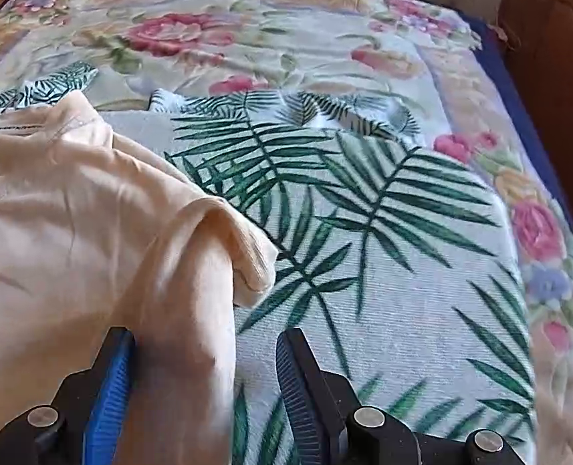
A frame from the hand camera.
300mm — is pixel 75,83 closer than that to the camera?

No

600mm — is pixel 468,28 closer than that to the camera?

No

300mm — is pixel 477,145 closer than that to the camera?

No

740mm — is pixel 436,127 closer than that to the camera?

Yes

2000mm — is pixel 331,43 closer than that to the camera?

Yes

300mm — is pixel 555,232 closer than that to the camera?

No

